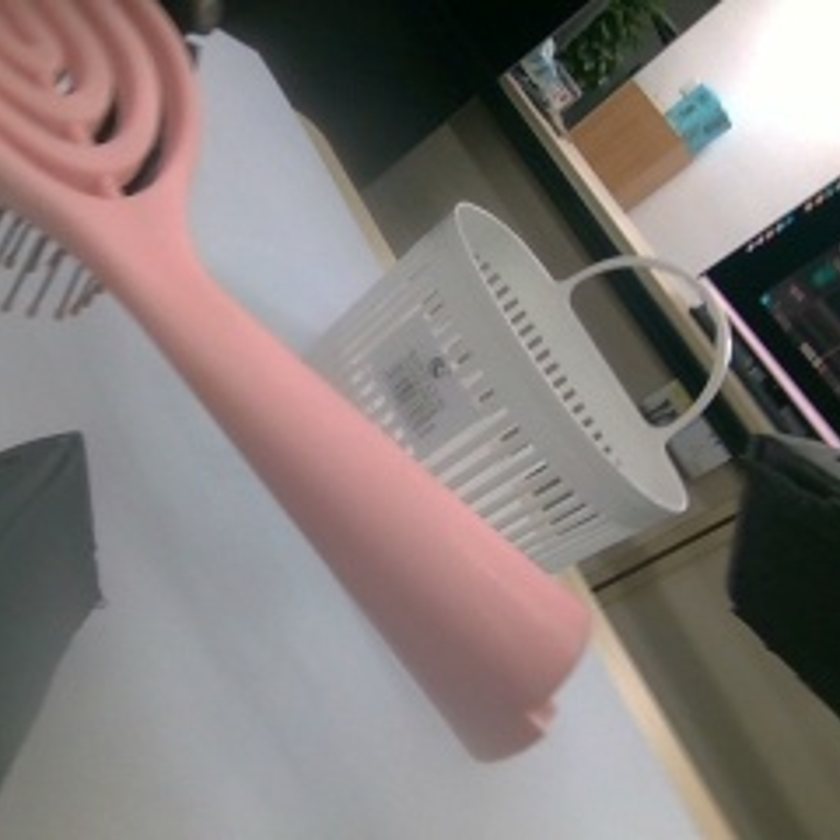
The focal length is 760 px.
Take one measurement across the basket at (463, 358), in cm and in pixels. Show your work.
Physical span ≈ 15.1 cm
Opposite edges: (418, 246), (680, 477)
Span in pixels = √((680 - 418)² + (477 - 246)²) = 349 px
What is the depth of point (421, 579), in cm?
11.7
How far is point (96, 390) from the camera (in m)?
0.248
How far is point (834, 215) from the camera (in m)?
1.582
